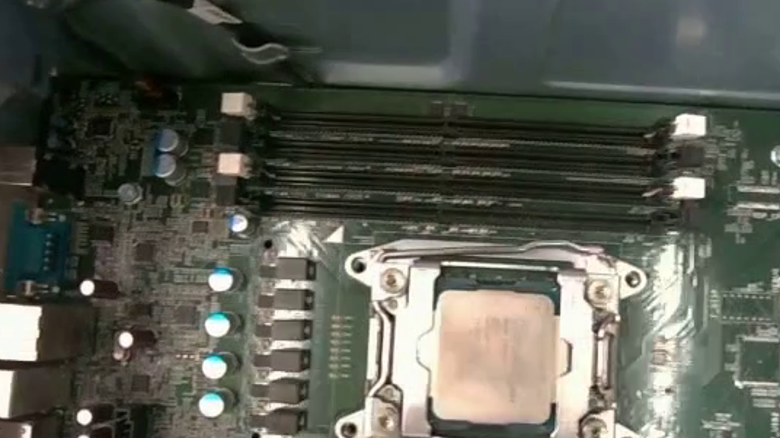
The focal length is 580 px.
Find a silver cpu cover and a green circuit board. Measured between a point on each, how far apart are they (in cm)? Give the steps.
Silver cpu cover: at (491, 376), depth ≈ 18.9 cm
Green circuit board: at (753, 332), depth ≈ 19.7 cm
Difference across the image ≈ 9.2 cm
Depth difference = 19.7 - 18.9 = 0.8 cm
Distance = sqrt(difference across the image^2 + depth difference^2) = sqrt(9.2^2 + 0.8^2) = 9.2 cm
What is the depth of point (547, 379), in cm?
18.9
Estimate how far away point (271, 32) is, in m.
0.18
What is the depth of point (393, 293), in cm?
19.3
